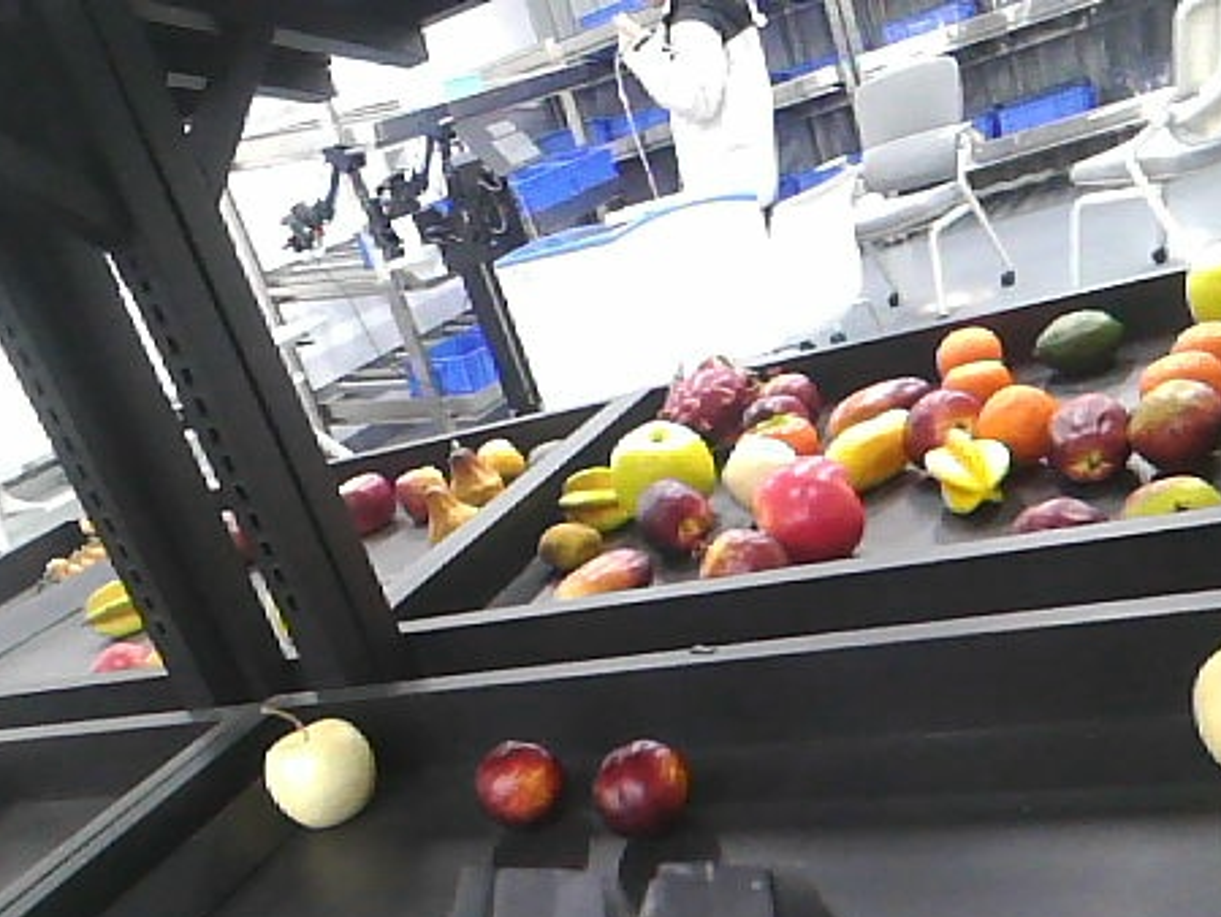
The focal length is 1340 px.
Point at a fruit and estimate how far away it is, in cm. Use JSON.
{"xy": [641, 785], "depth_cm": 84.0}
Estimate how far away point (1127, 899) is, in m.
0.67
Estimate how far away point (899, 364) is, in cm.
159.7
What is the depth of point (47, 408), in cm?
108.8
